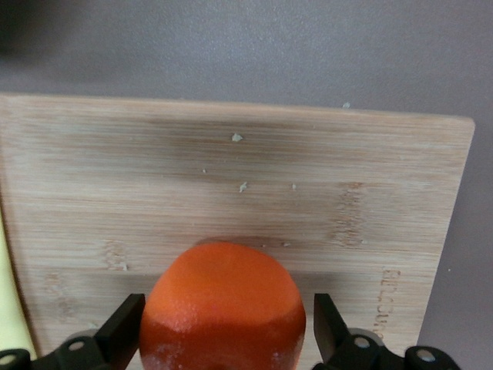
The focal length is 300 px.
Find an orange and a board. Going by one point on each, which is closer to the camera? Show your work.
Orange: pixel (223, 307), depth ≈ 11.5 cm
Board: pixel (231, 170), depth ≈ 14.7 cm
Depths: 11.5 < 14.7
Closer: orange
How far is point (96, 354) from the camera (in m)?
0.10
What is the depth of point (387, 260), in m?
0.16
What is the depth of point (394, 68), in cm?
14.7
